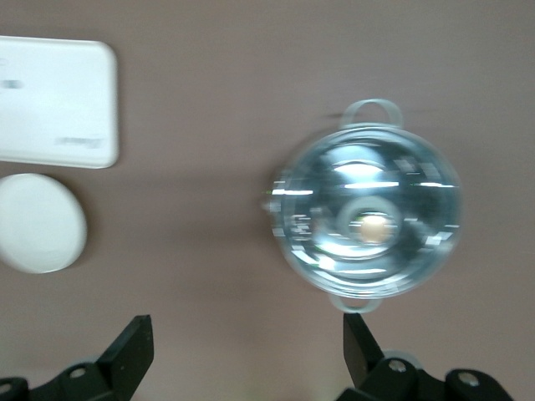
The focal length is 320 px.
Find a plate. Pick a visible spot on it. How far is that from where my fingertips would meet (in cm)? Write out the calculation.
Where the fingertips would meet: at (248, 319), depth ≈ 16.4 cm
Plate: at (38, 222), depth ≈ 64.4 cm
Ahead = object depth - fingertip depth = 64.4 - 16.4 = 48.0 cm
Right of the fingertips ≈ -45.5 cm
Down from the fingertips ≈ -1.8 cm
Straight-line distance = sqrt(ahead^2 + right^2 + down^2) = sqrt(48.0^2 + (-45.5)^2 + (-1.8)^2) = 66.2 cm
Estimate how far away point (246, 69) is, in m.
0.546
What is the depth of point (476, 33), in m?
0.497
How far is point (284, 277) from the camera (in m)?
0.617
